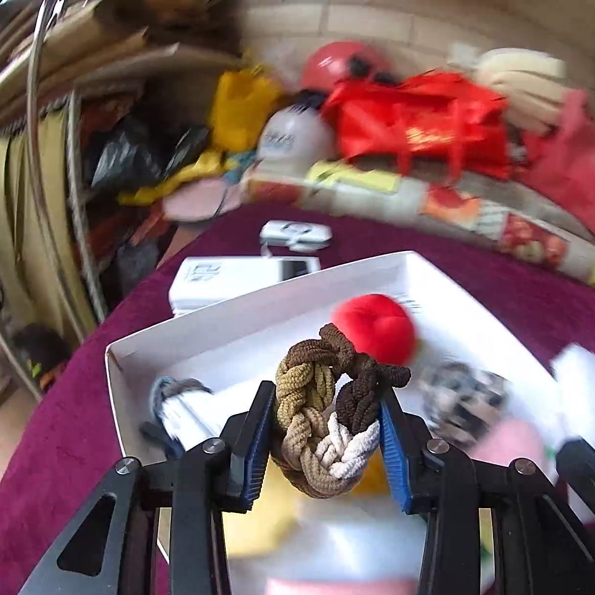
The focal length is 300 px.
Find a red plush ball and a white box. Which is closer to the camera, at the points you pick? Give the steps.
Red plush ball: at (375, 327), depth ~ 20.8 cm
White box: at (231, 283), depth ~ 27.1 cm
Depths: 20.8 < 27.1
Closer: red plush ball
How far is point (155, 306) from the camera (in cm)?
27.9
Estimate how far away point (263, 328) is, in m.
0.242
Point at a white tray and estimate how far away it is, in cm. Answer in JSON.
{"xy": [134, 351], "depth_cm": 18.0}
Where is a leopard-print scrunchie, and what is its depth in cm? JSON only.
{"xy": [468, 403], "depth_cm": 17.7}
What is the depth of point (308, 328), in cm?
25.7
